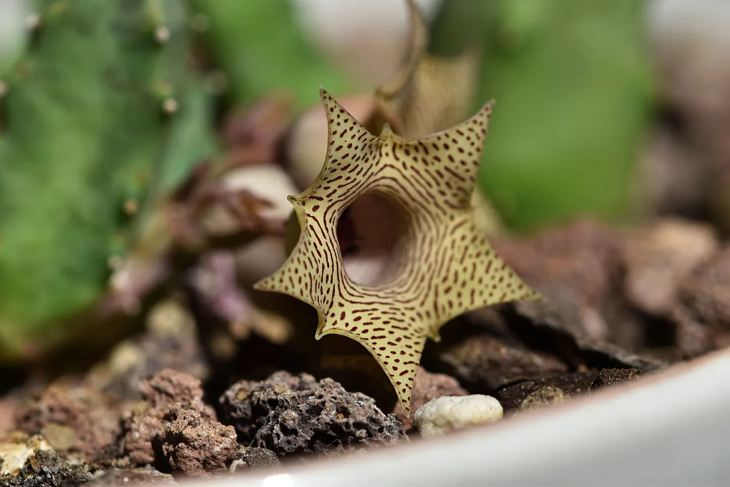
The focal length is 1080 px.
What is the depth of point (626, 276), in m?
0.13
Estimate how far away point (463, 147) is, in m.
0.10
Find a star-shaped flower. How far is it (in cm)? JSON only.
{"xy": [424, 256], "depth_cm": 9.9}
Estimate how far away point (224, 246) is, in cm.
11.6
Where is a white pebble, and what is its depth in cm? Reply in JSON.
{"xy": [456, 413], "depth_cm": 8.6}
